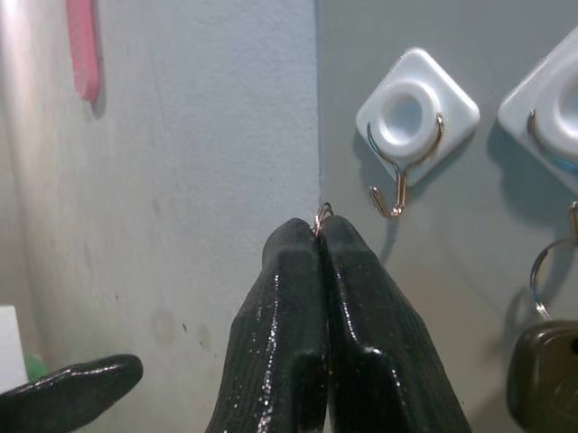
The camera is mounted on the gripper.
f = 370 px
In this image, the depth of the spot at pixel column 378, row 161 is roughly 0.155 meters.
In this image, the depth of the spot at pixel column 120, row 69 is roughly 0.382 meters.
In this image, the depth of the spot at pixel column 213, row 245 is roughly 0.297 meters.
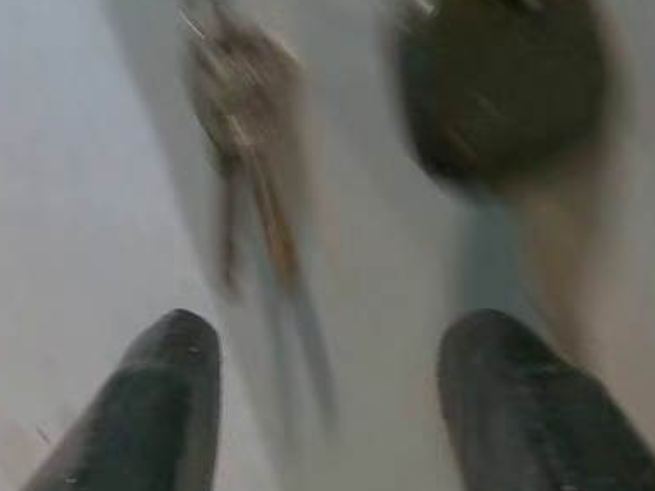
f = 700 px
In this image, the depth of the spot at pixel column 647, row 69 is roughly 0.102 meters.
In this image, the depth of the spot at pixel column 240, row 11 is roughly 0.150 meters.
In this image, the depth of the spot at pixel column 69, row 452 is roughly 0.067 meters.
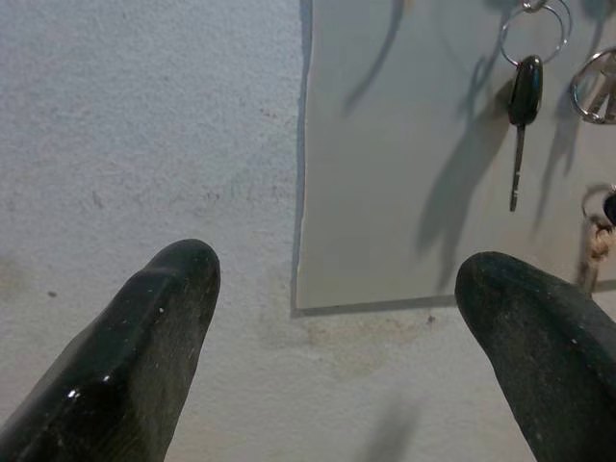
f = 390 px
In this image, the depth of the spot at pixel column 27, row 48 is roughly 0.156 meters.
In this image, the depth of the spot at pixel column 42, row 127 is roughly 0.166 meters.
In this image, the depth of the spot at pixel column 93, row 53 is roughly 0.162 meters.
